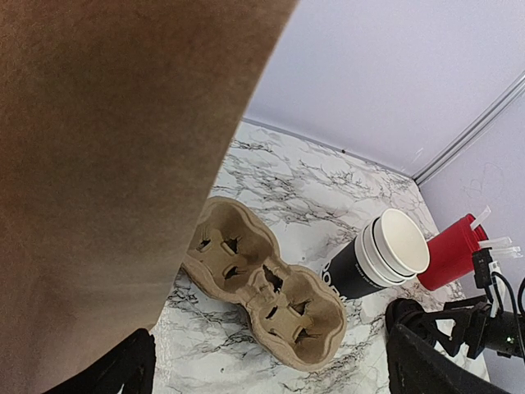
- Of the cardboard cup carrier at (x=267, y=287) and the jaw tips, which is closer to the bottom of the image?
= The jaw tips
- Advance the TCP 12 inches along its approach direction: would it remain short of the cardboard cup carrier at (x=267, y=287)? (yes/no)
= No
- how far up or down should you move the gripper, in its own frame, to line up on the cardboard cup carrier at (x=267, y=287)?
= Down by 4.1 inches
